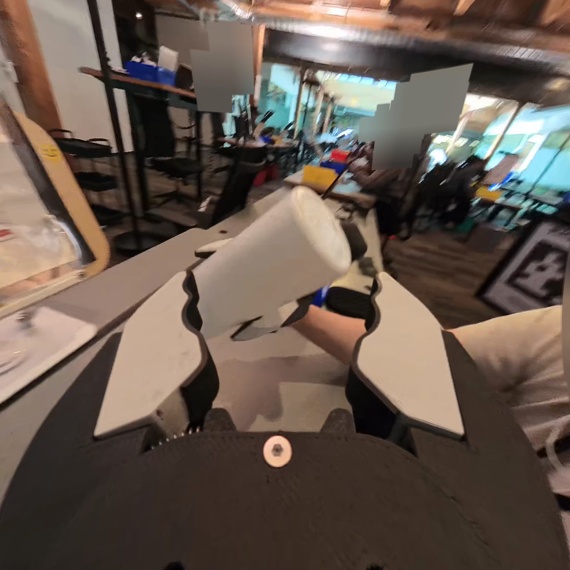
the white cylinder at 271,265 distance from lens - 0.17m
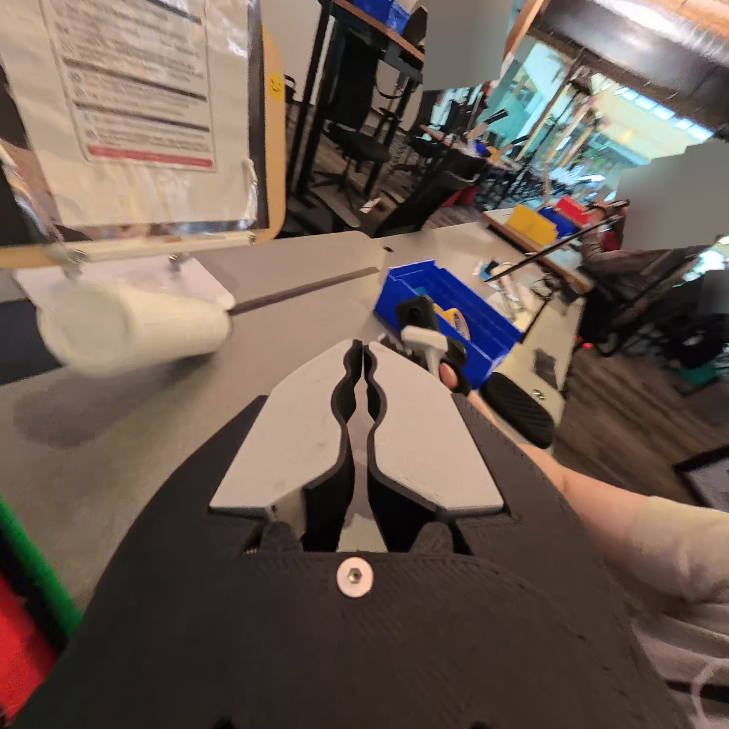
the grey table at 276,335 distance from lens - 0.52m
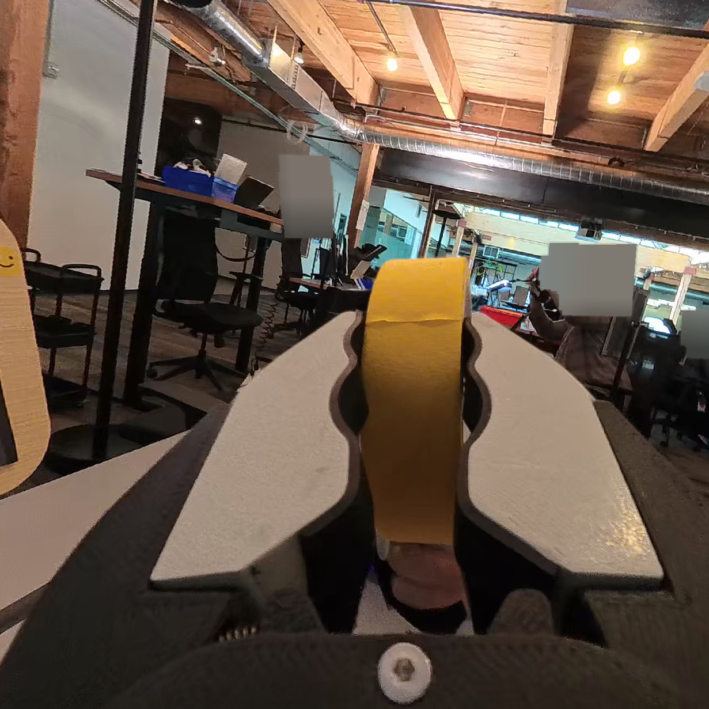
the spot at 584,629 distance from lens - 0.06m
